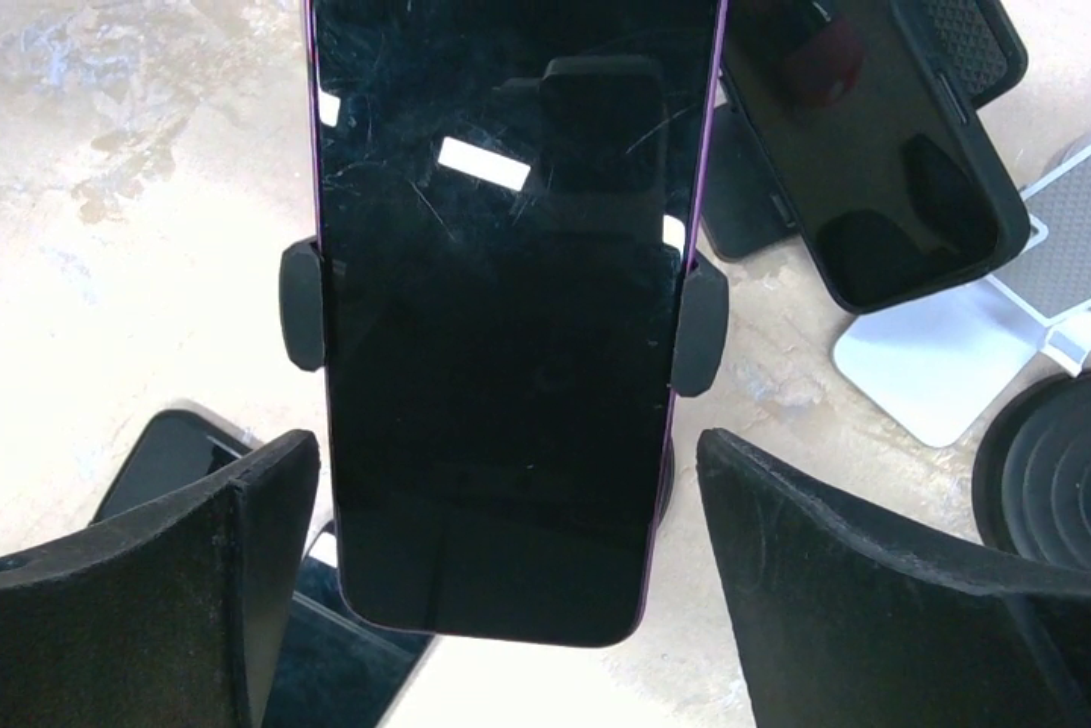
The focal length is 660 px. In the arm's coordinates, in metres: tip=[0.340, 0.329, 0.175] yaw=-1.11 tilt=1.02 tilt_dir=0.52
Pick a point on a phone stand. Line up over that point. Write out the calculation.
Phone stand: pixel (932, 355)
Spot straight below the gripper: (506, 442)
Offset right in the picture: about 0.173 m
Offset up in the picture: about 0.039 m
Picture right, in the arm's axes = (cos(yaw), sin(yaw)) = (cos(-1.11), sin(-1.11)) = (0.445, -0.896)
Picture up, in the arm's axes = (-sin(yaw), cos(yaw)) = (0.896, 0.445)
Move = offset right * picture right + offset up * picture up = 0.173 * (0.445, -0.896) + 0.039 * (0.896, 0.445) = (0.112, -0.138) m
Target = tip + move = (0.340, 0.329) + (0.112, -0.138) = (0.452, 0.191) m
Length of the move = sqrt(0.112^2 + (-0.138)^2) = 0.178 m
Lined up before the move (within 0.02 m)? 0.178 >= 0.02, so no
